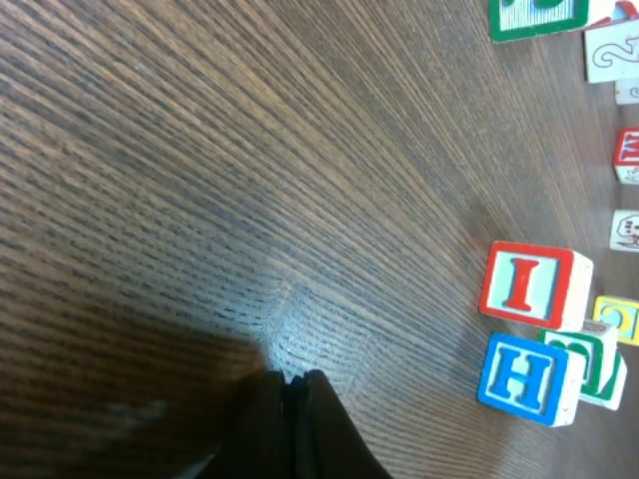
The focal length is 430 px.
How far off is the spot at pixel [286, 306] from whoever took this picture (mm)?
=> 98 millimetres
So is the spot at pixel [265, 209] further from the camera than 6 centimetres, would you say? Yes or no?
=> yes
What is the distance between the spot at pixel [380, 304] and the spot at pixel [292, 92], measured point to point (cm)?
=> 6.4 centimetres
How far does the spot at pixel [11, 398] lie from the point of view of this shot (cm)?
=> 6.0 centimetres
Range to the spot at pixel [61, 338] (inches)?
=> 2.5 inches
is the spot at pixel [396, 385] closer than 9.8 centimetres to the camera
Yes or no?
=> no
